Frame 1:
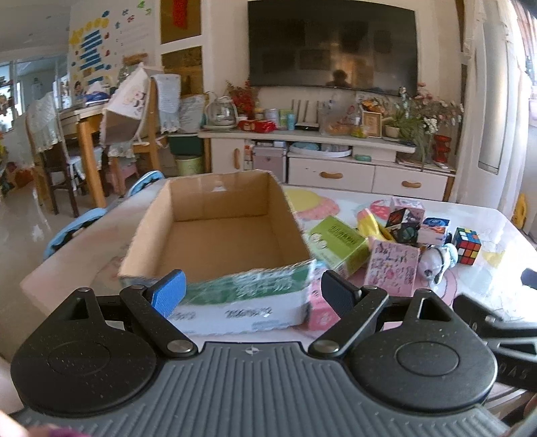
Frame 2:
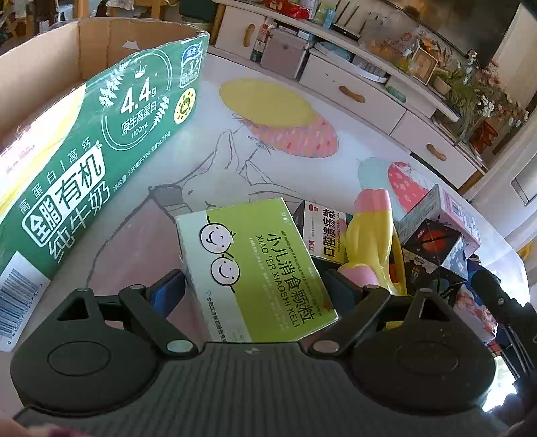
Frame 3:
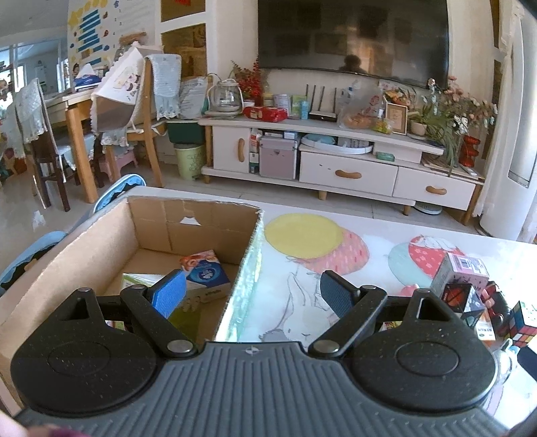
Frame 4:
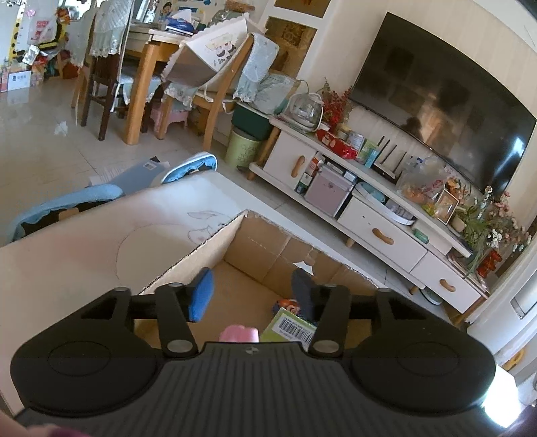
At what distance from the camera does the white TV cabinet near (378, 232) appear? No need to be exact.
It's 1161 millimeters away.
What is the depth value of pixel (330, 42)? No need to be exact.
1268 millimeters or so.
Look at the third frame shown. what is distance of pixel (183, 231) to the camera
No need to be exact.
Somewhere near 371 millimeters.
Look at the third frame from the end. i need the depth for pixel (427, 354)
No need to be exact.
Maybe 50 millimeters.
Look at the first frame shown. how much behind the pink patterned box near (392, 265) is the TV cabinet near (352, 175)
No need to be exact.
900 millimeters.
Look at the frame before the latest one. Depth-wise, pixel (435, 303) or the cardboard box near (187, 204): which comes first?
That would be pixel (435, 303).
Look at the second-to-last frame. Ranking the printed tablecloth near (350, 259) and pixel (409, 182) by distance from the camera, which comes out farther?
Pixel (409, 182), I'd say.
